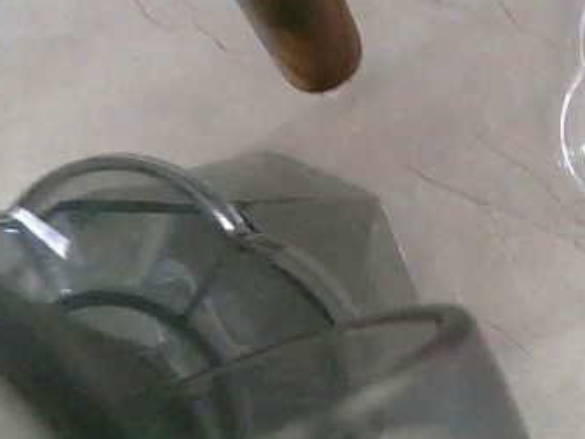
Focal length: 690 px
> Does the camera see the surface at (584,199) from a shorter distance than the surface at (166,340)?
No.
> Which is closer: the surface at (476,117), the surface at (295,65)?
The surface at (295,65).
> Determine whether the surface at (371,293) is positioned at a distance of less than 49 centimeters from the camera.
Yes.
